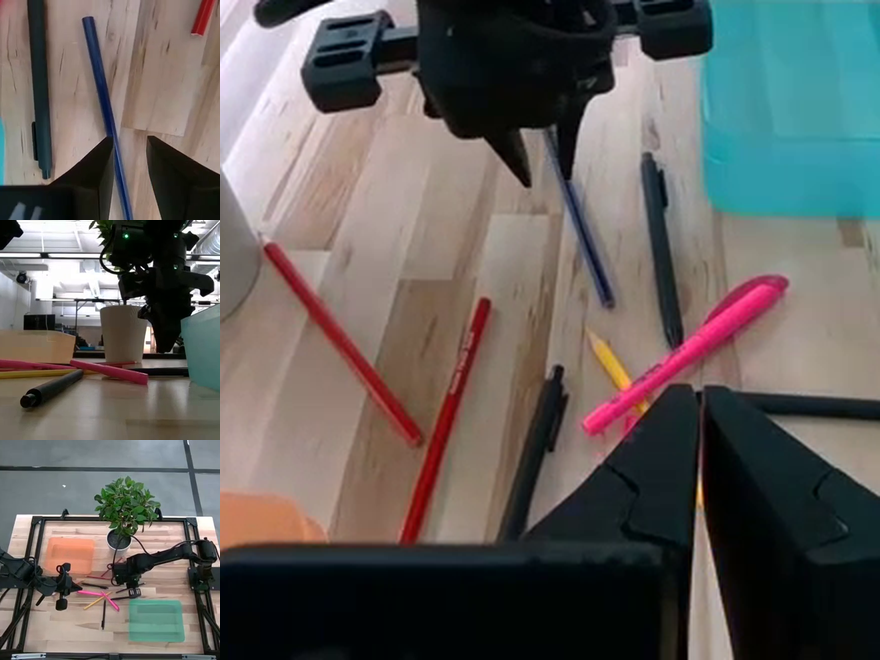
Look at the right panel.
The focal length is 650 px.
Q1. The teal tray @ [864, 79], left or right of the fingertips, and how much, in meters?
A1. 0.144 m right, approximately.

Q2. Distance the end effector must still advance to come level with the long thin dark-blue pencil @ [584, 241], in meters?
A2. The long thin dark-blue pencil @ [584, 241]: 0.266 m.

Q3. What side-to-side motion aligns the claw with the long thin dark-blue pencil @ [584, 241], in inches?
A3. 1.9 in left or so.

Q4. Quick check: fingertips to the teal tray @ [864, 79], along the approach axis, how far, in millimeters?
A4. The teal tray @ [864, 79] is 396 mm ahead.

